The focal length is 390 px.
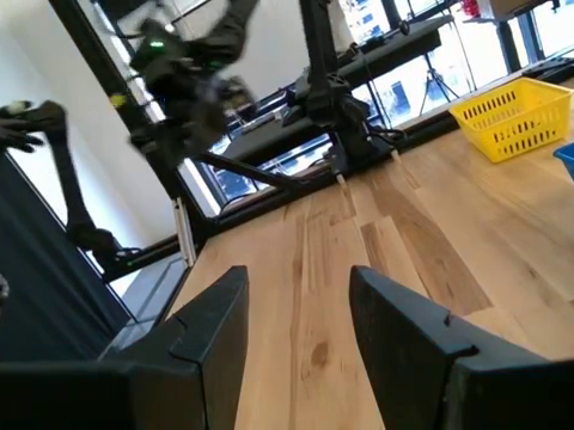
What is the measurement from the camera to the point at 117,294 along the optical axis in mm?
2857

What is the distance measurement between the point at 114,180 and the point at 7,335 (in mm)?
1583

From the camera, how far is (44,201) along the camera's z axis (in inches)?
99.32

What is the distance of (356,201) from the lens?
25.03 inches

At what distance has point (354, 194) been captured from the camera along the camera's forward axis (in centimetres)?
66.7

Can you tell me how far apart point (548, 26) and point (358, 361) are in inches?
143.14

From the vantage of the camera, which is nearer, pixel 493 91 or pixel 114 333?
pixel 493 91

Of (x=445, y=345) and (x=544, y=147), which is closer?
(x=445, y=345)

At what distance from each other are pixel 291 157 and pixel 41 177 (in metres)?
2.214

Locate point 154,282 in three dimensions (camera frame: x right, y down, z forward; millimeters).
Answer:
(-1131, 577, 3270)

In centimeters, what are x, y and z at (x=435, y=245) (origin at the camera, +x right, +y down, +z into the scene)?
(16.2, 3.3, 43.2)

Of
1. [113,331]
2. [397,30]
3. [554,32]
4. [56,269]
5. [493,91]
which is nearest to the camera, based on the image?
[493,91]

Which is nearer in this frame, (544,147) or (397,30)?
(544,147)

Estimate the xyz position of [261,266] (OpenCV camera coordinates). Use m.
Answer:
(-0.039, 0.078, 0.585)

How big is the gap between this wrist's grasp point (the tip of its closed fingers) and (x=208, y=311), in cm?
4.0

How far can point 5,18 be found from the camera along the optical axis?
276.2 centimetres

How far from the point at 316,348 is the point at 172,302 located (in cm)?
32.5

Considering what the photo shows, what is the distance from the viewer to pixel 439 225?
1.515 feet

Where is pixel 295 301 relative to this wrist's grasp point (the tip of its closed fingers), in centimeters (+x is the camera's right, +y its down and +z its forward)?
(0.5, 8.4, 35.1)

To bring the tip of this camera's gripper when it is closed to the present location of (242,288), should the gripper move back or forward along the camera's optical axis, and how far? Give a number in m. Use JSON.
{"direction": "back", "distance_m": 0.020}

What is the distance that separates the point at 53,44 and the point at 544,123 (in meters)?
3.368

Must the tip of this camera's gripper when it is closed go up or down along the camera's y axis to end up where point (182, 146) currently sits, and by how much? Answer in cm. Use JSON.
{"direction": "up", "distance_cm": 10.8}

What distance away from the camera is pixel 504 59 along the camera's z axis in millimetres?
2429

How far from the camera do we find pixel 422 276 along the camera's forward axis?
0.395 metres

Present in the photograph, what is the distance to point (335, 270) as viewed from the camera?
0.483 metres

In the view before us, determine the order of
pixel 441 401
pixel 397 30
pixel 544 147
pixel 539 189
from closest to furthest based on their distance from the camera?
pixel 441 401 < pixel 539 189 < pixel 544 147 < pixel 397 30

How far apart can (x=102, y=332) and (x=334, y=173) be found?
8.031 feet
